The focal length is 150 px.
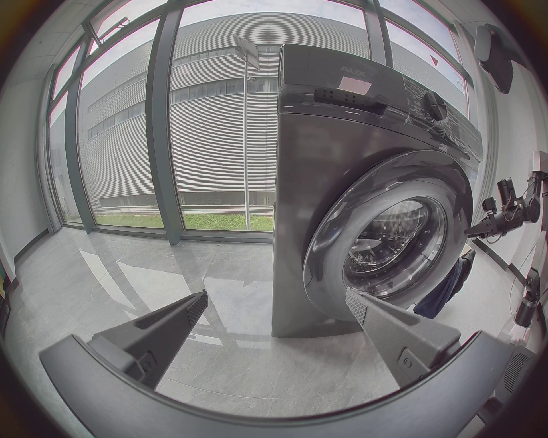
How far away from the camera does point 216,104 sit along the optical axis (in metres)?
0.767

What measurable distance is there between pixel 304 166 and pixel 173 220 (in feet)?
3.747

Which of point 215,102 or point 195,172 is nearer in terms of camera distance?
point 215,102

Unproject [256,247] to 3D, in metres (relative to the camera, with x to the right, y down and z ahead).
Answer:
(-0.125, 0.213, 1.060)

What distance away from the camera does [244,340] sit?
488mm

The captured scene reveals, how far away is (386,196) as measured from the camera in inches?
8.21

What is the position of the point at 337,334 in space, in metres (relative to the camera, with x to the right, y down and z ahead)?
(0.265, 0.477, 0.487)

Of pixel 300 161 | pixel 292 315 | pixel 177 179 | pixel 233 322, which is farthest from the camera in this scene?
pixel 177 179

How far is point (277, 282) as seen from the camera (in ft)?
1.103

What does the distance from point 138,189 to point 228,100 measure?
3.360 feet

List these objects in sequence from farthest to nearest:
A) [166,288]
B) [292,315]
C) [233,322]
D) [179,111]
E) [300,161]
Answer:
[179,111], [166,288], [233,322], [292,315], [300,161]

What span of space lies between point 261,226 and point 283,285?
830 mm

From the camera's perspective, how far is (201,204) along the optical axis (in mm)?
1077

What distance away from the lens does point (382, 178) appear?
0.190 meters

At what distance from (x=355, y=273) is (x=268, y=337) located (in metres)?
0.432

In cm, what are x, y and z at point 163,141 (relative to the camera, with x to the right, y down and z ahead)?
(-75.2, -52.4, 79.6)

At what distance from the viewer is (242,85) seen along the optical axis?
2.348 feet

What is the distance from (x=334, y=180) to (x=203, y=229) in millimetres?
1171

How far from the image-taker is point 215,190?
3.369ft

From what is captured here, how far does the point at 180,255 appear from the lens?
940mm

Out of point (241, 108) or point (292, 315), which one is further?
point (241, 108)

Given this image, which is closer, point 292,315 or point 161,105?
point 292,315

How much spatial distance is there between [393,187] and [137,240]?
1693 mm
